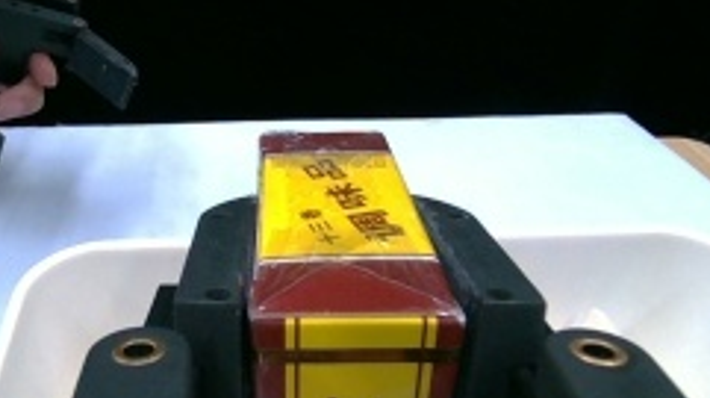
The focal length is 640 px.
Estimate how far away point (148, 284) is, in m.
0.207
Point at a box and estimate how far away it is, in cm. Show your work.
Location: (346, 305)
Opposite edges: (254, 358), (458, 358)
Size in the image = 458 - 254 = 204 px
True size: about 2.4 cm
Distance from the camera = focal length * true size / size in the image = 640 * 2.4 / 204 = 7.5 cm
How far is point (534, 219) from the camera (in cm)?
37.6
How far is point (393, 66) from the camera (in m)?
1.062
